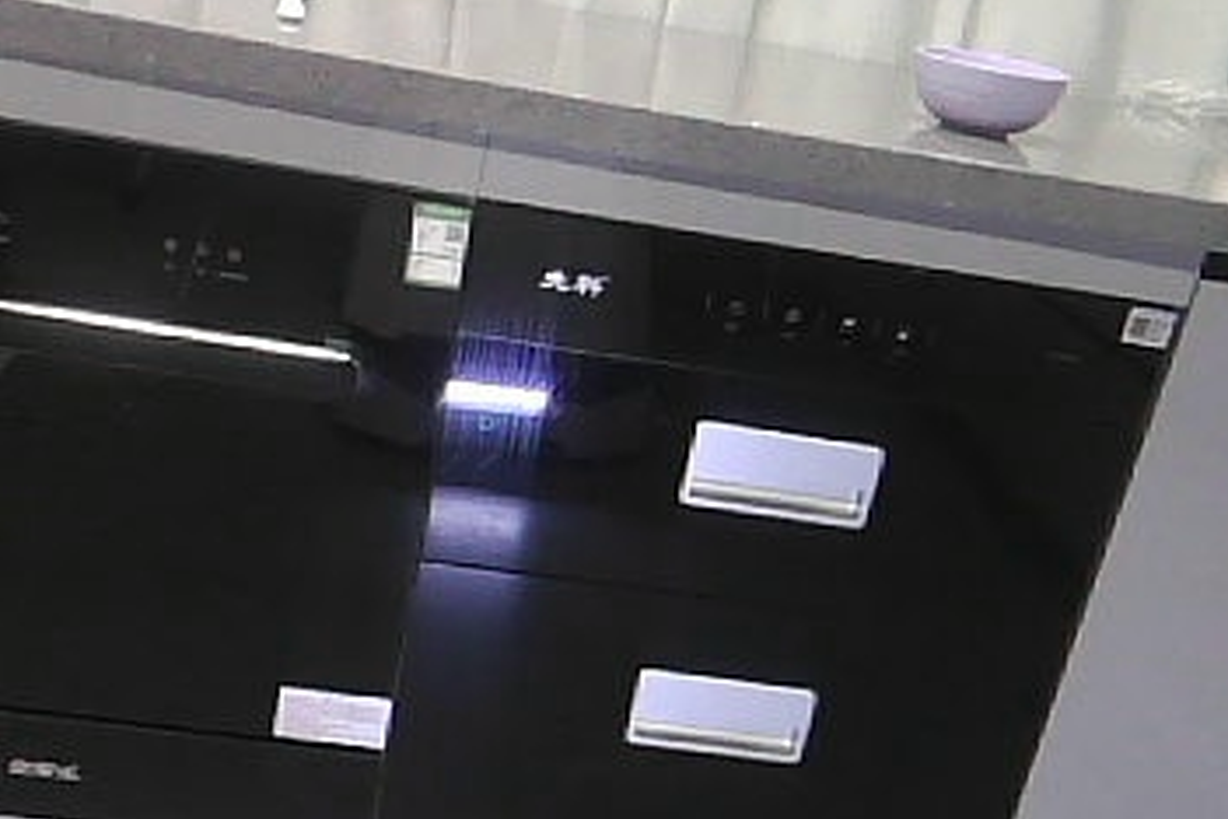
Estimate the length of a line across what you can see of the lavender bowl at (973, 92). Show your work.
Actual span: about 11.7 cm
Opposite edges: (918, 83), (1059, 107)
Span in the image = sqrt((1059 - 918)^2 + (107 - 83)^2) = 143 px
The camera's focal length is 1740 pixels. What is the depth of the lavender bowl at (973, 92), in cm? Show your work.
Distance from the camera = focal length * actual span / span in the image = 1740 * 11.7 / 143 = 142.4 cm
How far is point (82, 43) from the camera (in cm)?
127.1
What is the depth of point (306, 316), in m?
1.372
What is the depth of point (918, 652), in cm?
153.3
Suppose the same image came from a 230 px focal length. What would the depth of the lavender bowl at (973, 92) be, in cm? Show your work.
Distance from the camera = focal length * actual span / span in the image = 230 * 11.7 / 143 = 18.8 cm
